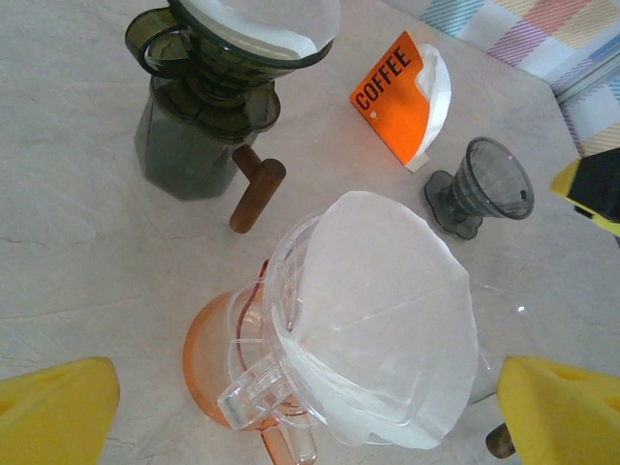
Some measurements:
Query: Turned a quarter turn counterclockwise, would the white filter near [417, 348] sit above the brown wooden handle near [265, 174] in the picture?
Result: Yes
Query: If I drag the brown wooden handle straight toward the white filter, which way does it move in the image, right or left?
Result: Right
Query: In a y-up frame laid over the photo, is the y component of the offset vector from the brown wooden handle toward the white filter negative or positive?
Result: Negative
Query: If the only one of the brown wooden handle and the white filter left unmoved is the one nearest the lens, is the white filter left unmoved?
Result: Yes
